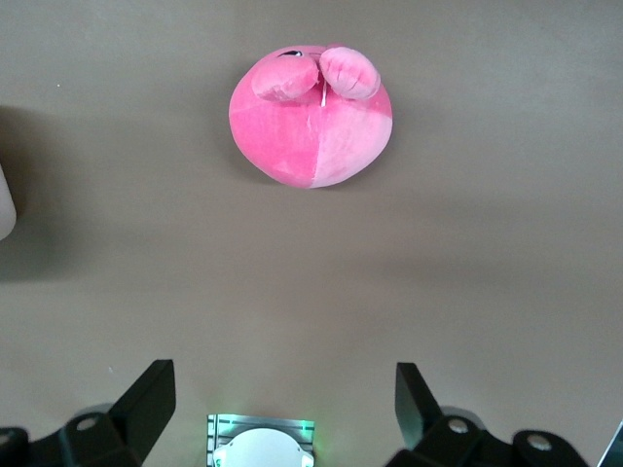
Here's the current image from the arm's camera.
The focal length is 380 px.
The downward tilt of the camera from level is 70°.
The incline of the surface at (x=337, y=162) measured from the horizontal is 45°.
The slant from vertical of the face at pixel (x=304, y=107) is 76°.
